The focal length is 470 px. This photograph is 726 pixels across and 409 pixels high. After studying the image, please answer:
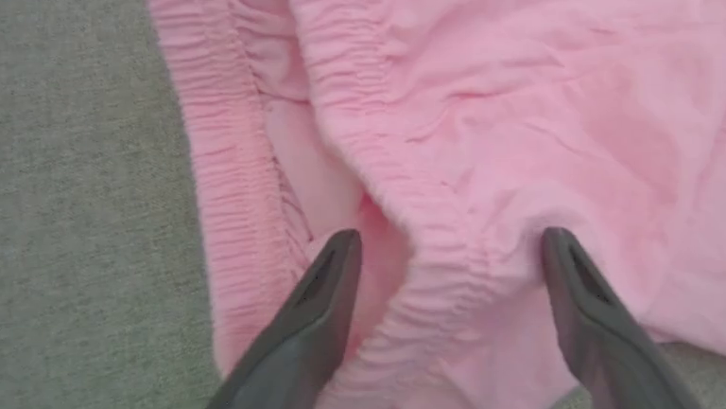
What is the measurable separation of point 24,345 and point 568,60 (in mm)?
178

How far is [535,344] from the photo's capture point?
0.348 feet

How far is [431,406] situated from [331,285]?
40mm

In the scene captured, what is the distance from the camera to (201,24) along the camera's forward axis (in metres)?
0.13

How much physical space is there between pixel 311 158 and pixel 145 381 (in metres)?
0.08

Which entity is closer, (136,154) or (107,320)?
(107,320)

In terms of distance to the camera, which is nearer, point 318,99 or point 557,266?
point 557,266

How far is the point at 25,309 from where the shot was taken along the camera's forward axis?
0.461ft

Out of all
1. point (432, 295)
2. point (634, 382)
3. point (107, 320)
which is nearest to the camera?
point (634, 382)

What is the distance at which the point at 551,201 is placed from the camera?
11.4 cm

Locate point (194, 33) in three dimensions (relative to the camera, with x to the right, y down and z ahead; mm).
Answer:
(-43, -44, 127)

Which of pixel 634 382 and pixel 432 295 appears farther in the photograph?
pixel 432 295

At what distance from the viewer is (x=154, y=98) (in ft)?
0.55

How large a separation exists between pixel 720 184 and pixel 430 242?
115 millimetres

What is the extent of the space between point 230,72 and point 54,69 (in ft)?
0.27

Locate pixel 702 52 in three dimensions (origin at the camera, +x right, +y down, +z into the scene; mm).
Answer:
(117, -53, 145)

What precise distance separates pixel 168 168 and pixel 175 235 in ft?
0.08

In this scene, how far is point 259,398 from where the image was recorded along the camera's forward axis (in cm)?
7.2

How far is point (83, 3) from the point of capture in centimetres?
18.5

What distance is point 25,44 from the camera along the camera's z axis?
0.18 m

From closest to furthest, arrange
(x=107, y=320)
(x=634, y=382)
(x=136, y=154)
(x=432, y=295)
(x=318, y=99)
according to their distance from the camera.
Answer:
(x=634, y=382) < (x=432, y=295) < (x=318, y=99) < (x=107, y=320) < (x=136, y=154)

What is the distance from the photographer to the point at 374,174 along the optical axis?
10.7 centimetres

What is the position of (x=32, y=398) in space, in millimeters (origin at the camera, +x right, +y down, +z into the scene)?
(-87, 51, 132)
